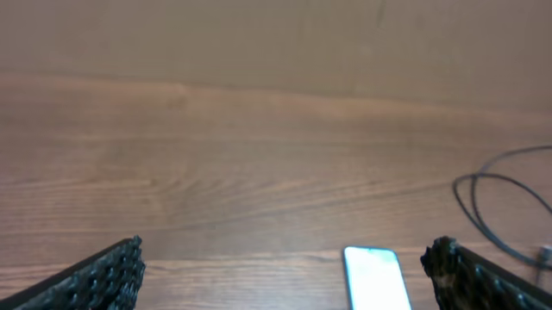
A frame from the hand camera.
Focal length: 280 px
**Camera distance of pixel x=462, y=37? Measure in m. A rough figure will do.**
The depth is 0.59 metres.

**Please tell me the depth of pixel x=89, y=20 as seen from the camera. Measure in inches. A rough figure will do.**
Its depth is about 19 inches.

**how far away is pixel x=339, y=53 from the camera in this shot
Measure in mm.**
Its depth is about 588 millimetres.

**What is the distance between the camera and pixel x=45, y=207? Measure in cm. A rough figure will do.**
The depth is 36 centimetres.

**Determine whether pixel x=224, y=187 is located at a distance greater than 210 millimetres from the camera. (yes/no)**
Yes.

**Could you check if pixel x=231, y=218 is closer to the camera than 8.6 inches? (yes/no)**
No.

